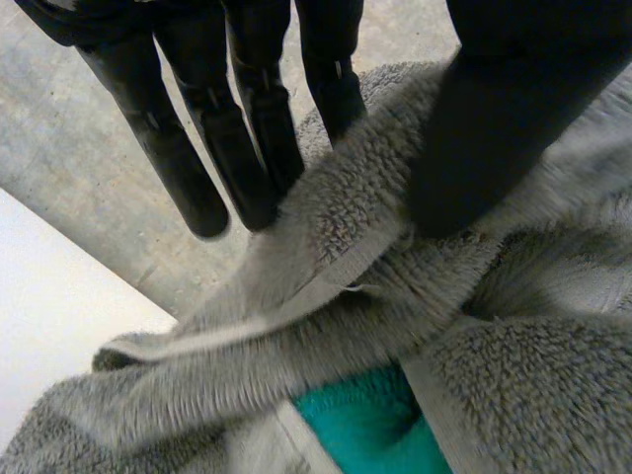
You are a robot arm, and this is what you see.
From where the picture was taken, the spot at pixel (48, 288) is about 41.9 centimeters away.
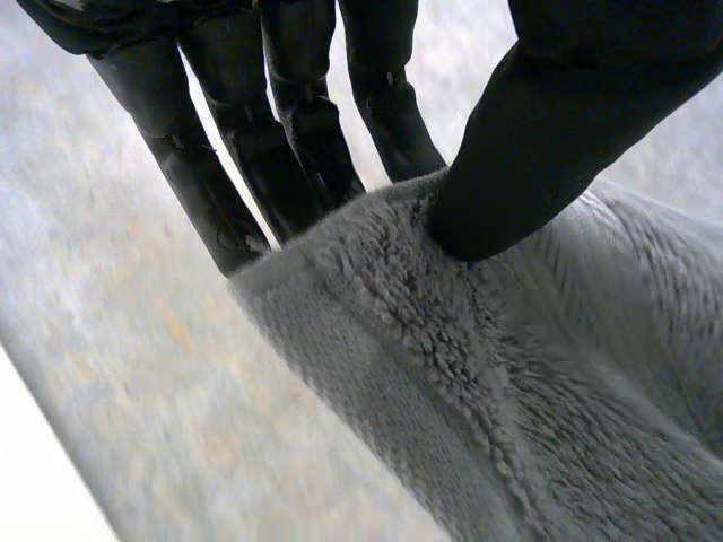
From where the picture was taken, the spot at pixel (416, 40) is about 85.9 centimeters away.
